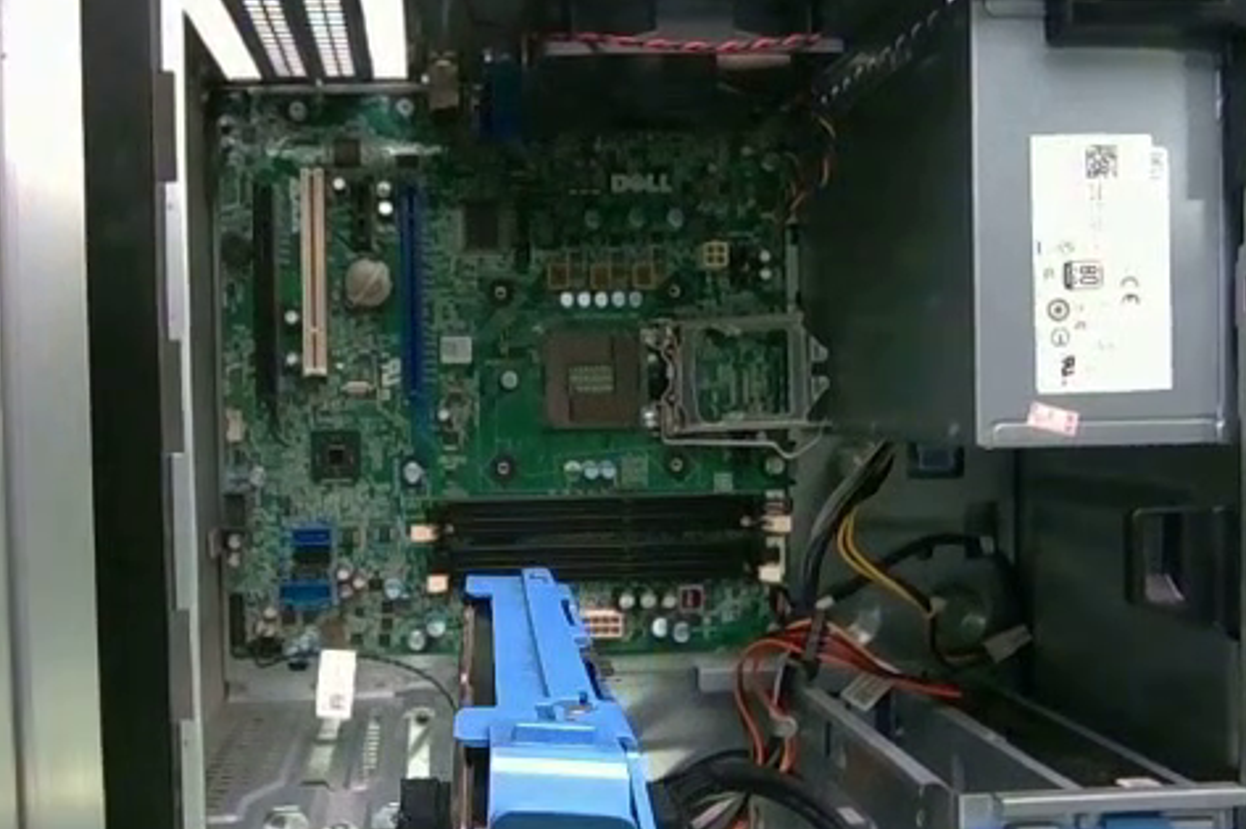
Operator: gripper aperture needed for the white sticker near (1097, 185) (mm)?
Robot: I'd put it at 42 mm.
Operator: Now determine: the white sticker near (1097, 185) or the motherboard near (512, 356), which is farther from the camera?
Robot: The motherboard, it's more distant.
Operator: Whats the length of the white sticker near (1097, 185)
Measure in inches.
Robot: I'd guess 3.0 in.
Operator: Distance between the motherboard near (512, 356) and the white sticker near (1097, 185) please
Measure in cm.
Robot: Looks like 22.2 cm.
